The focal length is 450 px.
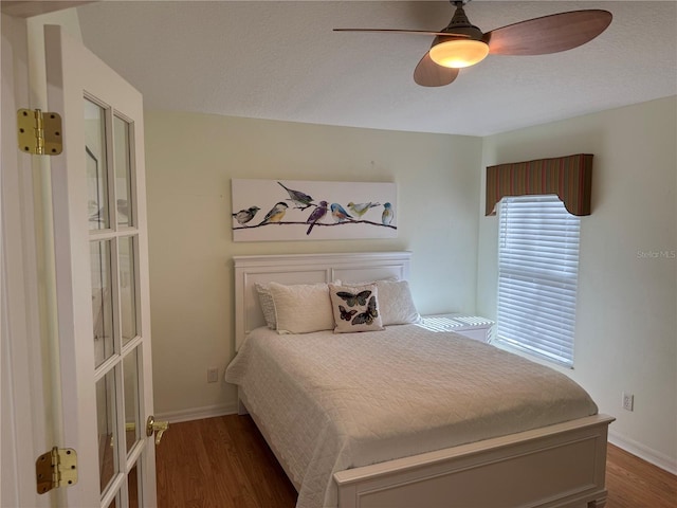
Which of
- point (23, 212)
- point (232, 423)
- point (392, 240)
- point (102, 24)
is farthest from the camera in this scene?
point (392, 240)

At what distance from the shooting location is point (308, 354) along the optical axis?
2711 millimetres

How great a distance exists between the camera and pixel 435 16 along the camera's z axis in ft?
5.74

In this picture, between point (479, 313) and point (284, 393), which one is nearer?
point (284, 393)

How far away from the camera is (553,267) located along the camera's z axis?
11.8 ft

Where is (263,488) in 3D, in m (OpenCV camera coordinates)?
(-0.43, 1.35, 2.60)

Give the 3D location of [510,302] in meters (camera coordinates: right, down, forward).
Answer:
(1.54, 0.43, 4.05)

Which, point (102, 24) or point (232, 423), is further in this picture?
point (232, 423)

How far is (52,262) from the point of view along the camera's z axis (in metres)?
1.02

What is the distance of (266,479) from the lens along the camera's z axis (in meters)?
2.68

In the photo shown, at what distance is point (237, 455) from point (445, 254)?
8.21ft

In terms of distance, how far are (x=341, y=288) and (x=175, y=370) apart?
4.59 ft

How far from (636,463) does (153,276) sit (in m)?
3.48

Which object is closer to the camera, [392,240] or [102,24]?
[102,24]

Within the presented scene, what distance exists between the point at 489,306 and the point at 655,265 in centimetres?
160

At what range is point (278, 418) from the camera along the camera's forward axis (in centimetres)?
250

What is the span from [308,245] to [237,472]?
1.75m

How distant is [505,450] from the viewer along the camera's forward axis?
80.1 inches

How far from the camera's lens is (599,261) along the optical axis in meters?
3.23

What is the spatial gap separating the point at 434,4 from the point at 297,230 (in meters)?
2.24

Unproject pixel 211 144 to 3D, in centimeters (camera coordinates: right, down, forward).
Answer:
(-96, -82, 339)

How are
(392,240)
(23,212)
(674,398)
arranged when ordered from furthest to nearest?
1. (392,240)
2. (674,398)
3. (23,212)

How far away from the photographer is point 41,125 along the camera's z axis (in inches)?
36.8
